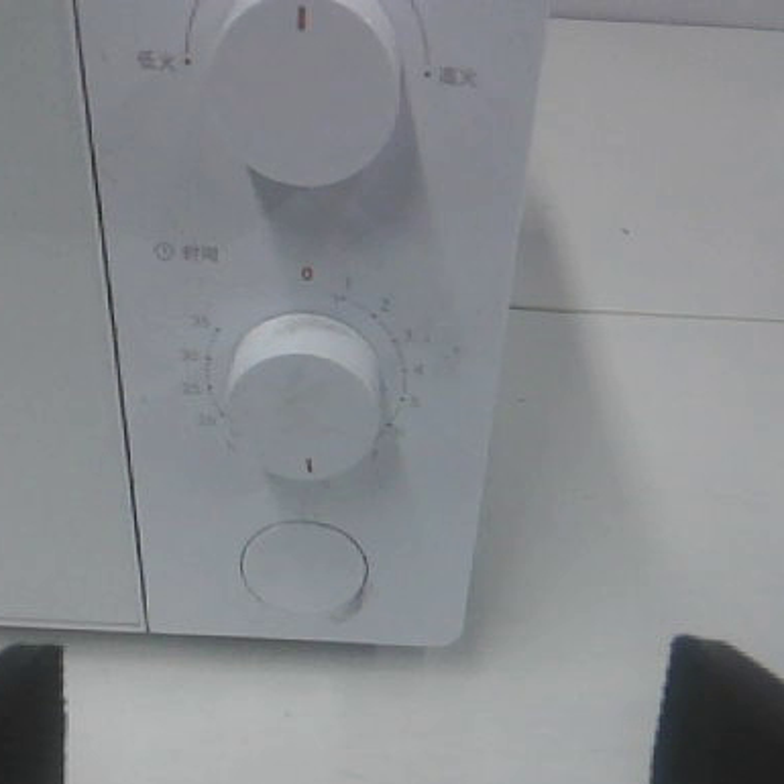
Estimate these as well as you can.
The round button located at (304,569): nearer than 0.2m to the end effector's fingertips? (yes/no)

Yes.

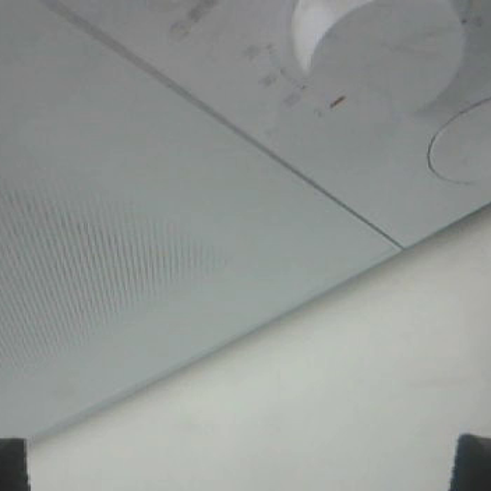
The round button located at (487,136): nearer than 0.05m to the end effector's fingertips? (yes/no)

No.

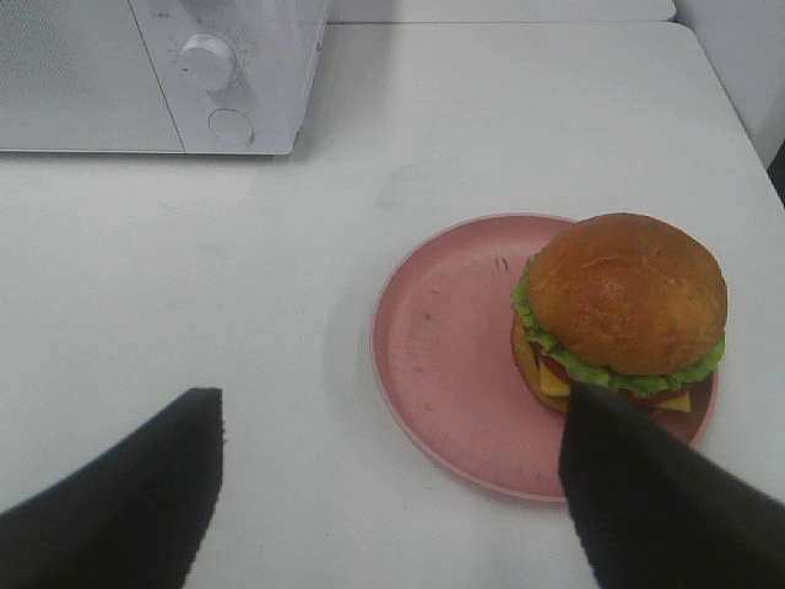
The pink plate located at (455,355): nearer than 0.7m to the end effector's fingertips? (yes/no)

Yes.

